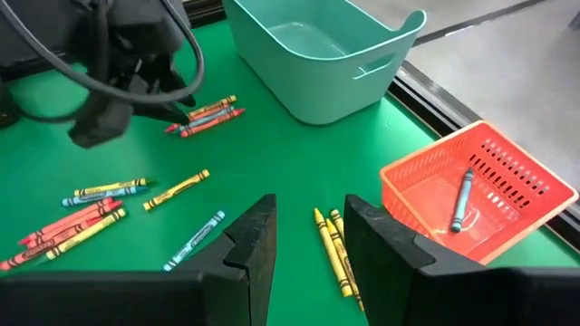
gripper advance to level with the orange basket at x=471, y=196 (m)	0.201
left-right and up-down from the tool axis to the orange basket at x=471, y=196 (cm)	19.7 right / 9.8 down
